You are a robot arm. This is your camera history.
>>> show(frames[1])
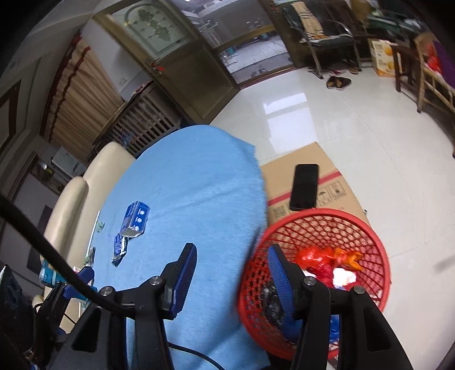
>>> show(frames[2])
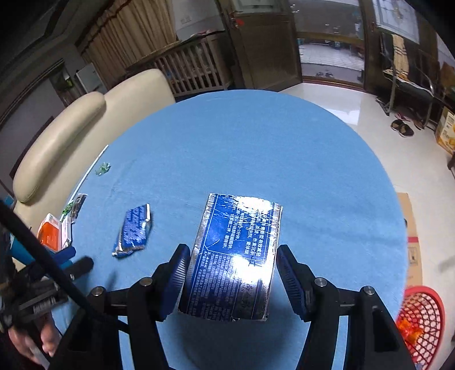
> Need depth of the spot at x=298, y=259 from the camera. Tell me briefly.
Depth: 167 mm.
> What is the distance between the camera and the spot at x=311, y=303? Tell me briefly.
57 mm or so.
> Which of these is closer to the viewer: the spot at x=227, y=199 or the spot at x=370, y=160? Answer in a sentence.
The nearer one is the spot at x=227, y=199.
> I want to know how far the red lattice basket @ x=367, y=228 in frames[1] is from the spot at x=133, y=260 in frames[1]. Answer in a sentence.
That's roughly 485 mm.
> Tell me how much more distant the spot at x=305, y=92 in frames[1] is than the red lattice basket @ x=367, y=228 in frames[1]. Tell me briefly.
Around 1179 mm deeper.
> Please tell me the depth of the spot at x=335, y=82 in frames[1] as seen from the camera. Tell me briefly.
Depth: 1176 mm.
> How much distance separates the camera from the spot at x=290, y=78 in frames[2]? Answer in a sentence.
I'd say 1777 mm.
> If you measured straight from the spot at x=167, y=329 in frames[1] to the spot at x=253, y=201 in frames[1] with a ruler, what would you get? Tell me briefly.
Close to 268 mm.
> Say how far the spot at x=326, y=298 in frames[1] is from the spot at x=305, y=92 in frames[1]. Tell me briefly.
About 1865 mm, straight-line.
